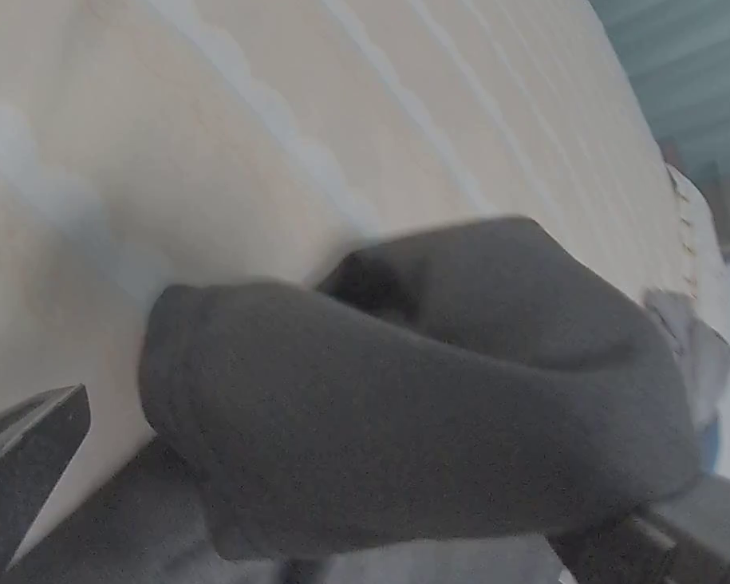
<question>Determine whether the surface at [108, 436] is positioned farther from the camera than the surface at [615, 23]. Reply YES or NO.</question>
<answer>NO</answer>
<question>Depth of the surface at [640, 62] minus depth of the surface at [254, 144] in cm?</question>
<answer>104.8</answer>
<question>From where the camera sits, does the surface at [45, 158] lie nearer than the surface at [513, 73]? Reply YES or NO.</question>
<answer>YES</answer>
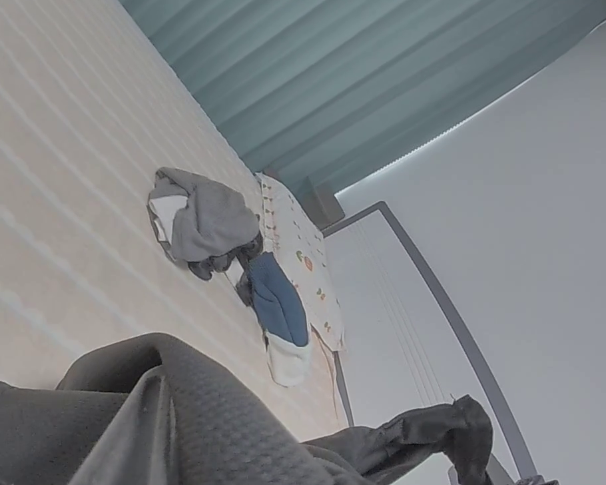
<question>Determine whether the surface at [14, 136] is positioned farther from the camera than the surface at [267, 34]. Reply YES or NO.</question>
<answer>NO</answer>
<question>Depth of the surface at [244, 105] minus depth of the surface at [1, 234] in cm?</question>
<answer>137.6</answer>
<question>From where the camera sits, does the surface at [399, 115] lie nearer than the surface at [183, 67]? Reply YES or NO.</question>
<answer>NO</answer>
